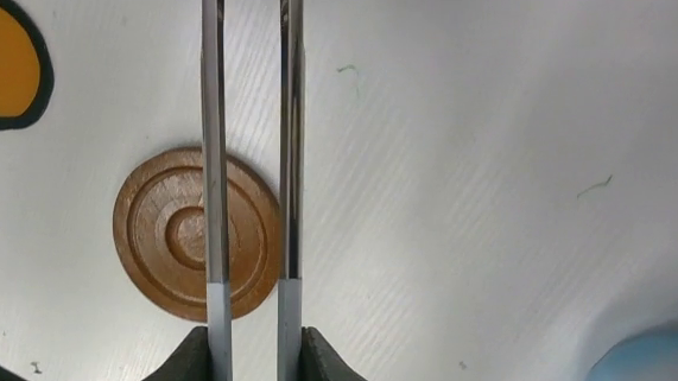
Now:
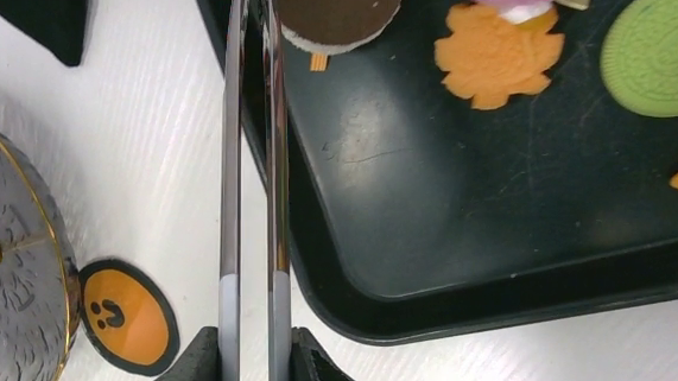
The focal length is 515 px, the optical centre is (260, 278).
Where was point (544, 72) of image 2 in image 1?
out of view
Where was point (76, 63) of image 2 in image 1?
out of view
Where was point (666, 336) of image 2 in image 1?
out of view
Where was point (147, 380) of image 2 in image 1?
[20, 137]
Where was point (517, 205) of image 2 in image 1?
out of view
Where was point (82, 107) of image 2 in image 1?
out of view
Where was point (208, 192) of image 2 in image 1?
out of view
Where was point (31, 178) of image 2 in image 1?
out of view
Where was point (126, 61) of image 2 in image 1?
out of view
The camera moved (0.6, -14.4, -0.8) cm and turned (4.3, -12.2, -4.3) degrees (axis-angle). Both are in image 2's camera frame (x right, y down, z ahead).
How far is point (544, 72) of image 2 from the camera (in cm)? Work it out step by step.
Same point in image 1: out of view, so can't triangulate
Depth ≈ 19.8 cm
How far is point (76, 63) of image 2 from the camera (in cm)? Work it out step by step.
Same point in image 1: out of view, so can't triangulate
Depth ≈ 30.4 cm
